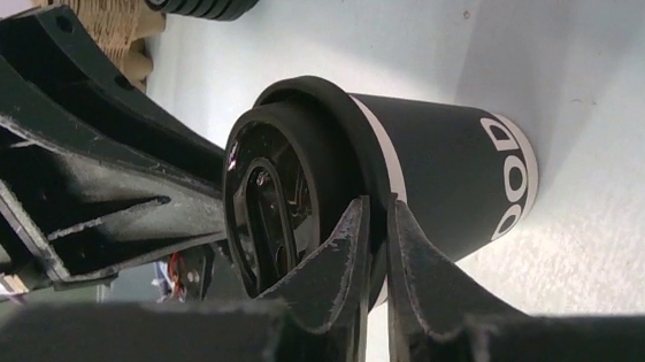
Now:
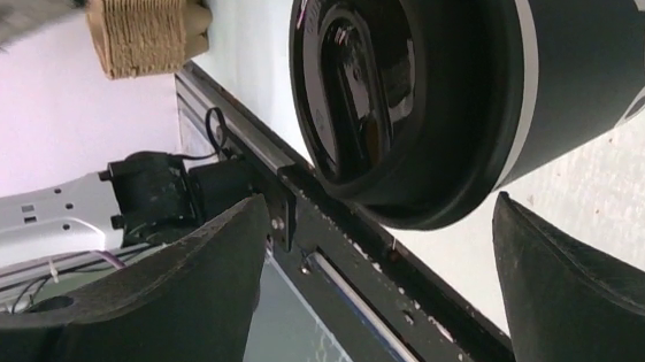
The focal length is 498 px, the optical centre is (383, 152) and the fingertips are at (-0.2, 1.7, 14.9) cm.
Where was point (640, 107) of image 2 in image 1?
[511, 224]
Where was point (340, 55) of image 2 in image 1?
[260, 192]
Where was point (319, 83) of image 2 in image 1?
[244, 211]
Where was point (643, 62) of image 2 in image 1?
[504, 189]
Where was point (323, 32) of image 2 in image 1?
[248, 175]
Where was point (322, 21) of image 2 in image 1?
[247, 167]
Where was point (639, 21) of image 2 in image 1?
[499, 158]
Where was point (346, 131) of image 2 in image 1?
[265, 254]
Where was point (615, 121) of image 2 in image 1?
[490, 235]
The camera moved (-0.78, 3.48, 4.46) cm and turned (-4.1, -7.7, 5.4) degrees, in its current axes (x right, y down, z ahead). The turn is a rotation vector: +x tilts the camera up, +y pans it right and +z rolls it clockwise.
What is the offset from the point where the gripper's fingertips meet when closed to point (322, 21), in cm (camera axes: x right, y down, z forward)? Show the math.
Match in image 1: (247, 167)
Lens distortion: small
Corrected for the turn = (247, 167) rotated by (4.1, 7.7, -5.4) degrees = (317, 141)
Disparity in y = 141 - 21 = 120 px
Pixels from centre = 141 - 152 = -11 px
Depth = (focal length * move down - pixels from centre * move ahead) / disparity = (498 * 3.48 - (-11) * 4.46) / 120 = (1733.04 - (-49.06)) / 120 = 1782.1 / 120 = 14.9 cm
Right of the camera = (x - centre x) * depth / focal length = (322 - 383) * 14.9 / 498 = -1.8 cm
Down from the camera = (y - centre y) * depth / focal length = (21 - 152) * 14.9 / 498 = -3.9 cm
From the fingertips = (right, down, depth) - fingertips = (-1.8, -3.9, 14.9) - (-0.2, 1.7, 14.9) = (-1.6, -5.6, 0.0) cm
Between the fingers? no
